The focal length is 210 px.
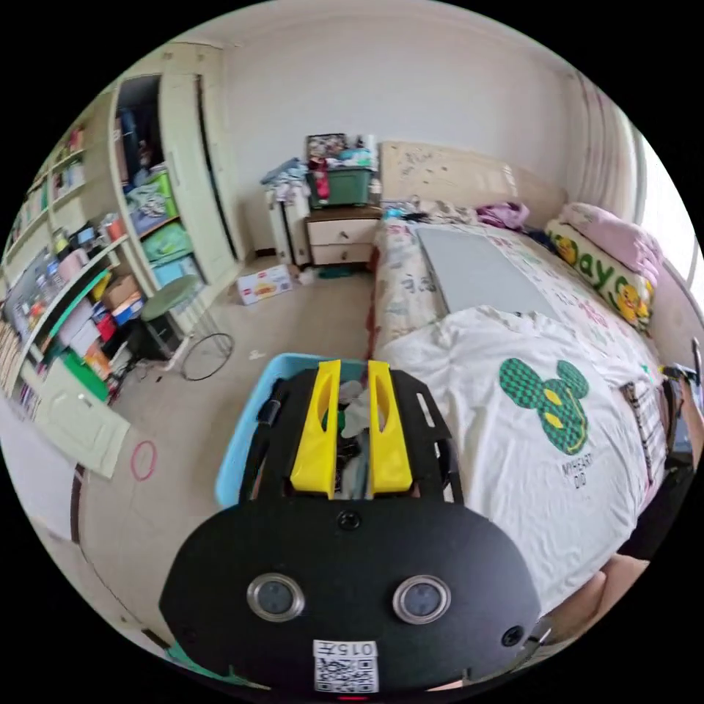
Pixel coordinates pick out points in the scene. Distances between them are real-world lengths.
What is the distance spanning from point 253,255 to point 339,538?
2412 millimetres

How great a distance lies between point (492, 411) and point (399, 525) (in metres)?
0.329

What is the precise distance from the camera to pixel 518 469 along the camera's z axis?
0.722 feet

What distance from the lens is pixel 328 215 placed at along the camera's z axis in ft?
3.913

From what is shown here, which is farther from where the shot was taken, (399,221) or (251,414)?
(399,221)

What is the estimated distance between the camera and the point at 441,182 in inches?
46.56

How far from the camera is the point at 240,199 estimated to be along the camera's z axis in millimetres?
1357

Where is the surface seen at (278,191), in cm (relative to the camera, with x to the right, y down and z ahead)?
(-51.3, -112.8, 105.6)

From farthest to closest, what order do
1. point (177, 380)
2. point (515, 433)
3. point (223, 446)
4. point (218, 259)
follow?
point (218, 259), point (177, 380), point (223, 446), point (515, 433)

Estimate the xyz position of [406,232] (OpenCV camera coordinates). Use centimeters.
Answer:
(27.3, -65.8, 93.5)

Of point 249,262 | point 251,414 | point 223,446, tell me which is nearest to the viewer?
point 251,414

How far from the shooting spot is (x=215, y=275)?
4.561ft

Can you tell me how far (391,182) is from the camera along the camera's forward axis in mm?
1248

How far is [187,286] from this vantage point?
0.710 metres

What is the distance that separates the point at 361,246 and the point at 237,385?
3.794ft

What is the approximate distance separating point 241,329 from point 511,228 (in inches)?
83.08

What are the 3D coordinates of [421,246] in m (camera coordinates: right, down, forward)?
(0.293, -0.491, 0.794)

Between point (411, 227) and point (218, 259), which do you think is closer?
point (411, 227)

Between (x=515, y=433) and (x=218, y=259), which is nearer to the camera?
(x=515, y=433)

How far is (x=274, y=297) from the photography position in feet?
4.517

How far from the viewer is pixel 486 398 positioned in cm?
30.4

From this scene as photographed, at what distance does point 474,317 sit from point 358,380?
397 millimetres
